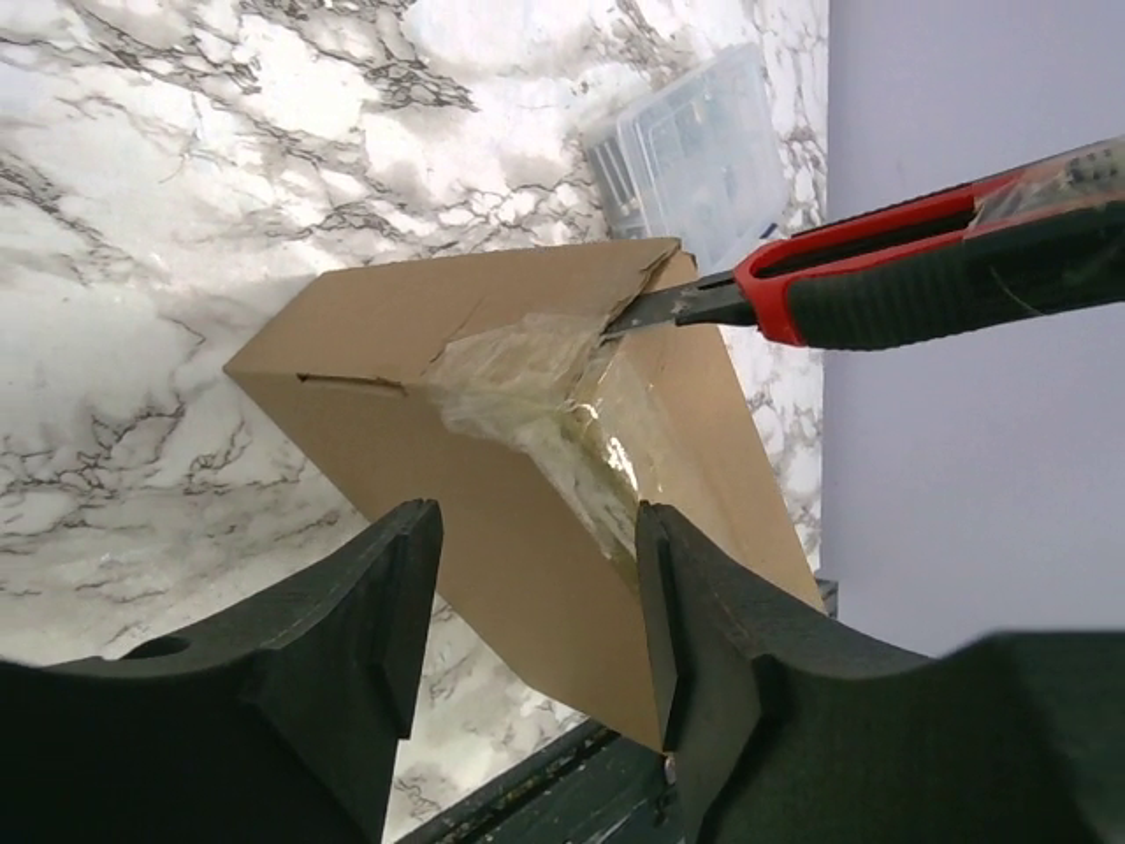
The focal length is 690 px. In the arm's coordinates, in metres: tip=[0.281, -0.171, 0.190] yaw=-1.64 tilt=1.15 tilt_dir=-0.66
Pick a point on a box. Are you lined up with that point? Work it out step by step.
Box: pixel (459, 382)
Going straight down, the gripper lands at: (184, 477)
Offset right in the image ≈ -0.003 m
Offset up in the image ≈ 0.030 m
Image right, in the arm's axes = (cos(yaw), sin(yaw)) = (cos(-1.64), sin(-1.64)) = (-0.069, -0.998)
Image up, in the arm's axes = (-sin(yaw), cos(yaw)) = (0.998, -0.069)
Move = offset right × image right + offset up × image up = -0.003 × (-0.069, -0.998) + 0.030 × (0.998, -0.069) = (0.030, 0.001) m
Target = tip + move = (0.281, -0.171) + (0.030, 0.001) = (0.311, -0.170) m
Length of the move = √(0.030² + 0.001²) = 0.030 m
Lined up (within 0.02 m)? 0.030 ≥ 0.02, so no
